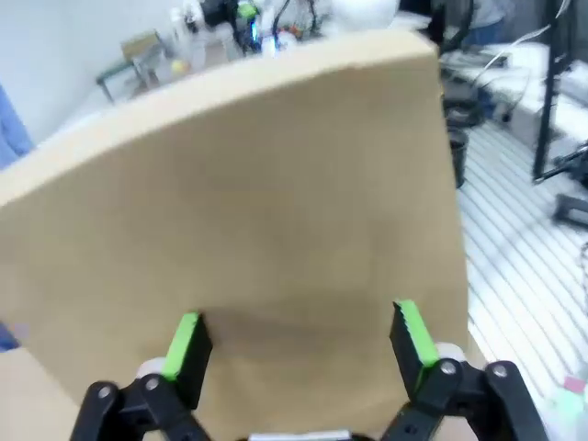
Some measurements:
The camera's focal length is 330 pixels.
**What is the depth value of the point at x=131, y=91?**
about 160.1 cm

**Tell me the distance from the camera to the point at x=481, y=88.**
about 78.4 cm

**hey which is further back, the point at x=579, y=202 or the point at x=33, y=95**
the point at x=33, y=95

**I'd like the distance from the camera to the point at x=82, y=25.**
about 222.3 cm

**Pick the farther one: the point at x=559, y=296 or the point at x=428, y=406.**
the point at x=559, y=296

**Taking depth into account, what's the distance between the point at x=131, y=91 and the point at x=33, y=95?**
about 110.5 cm

